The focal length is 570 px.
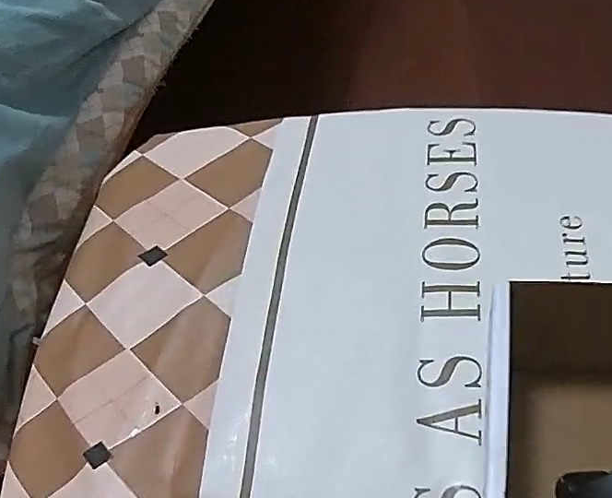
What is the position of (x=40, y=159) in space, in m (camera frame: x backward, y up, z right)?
(-0.391, 0.075, -0.201)

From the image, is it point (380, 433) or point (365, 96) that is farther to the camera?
point (365, 96)

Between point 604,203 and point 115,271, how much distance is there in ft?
0.93

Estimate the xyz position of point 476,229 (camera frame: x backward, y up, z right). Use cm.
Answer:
(-28.5, 1.2, 8.7)

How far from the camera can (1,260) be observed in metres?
0.34

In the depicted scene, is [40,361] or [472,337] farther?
[40,361]

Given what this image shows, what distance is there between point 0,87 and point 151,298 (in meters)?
0.21

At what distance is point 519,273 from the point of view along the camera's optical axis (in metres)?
0.26

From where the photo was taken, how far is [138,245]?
338mm

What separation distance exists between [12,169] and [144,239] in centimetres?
11.9

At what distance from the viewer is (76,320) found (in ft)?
1.04

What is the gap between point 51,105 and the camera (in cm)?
41.4

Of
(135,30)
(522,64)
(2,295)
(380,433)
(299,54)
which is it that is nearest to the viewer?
(380,433)

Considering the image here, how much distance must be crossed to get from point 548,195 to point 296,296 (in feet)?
0.48

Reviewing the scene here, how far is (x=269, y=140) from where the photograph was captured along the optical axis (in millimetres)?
365

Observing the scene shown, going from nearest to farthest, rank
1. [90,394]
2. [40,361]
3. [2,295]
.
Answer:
1. [90,394]
2. [40,361]
3. [2,295]

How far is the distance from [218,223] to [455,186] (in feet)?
0.45

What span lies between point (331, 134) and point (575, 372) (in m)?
0.21

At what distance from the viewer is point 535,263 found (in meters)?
0.26

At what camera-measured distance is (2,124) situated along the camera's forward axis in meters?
0.35

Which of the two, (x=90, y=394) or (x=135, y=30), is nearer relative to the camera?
(x=90, y=394)

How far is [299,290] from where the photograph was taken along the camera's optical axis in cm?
28.8

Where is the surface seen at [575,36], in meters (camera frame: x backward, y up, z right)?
(-1.106, 0.504, 0.564)
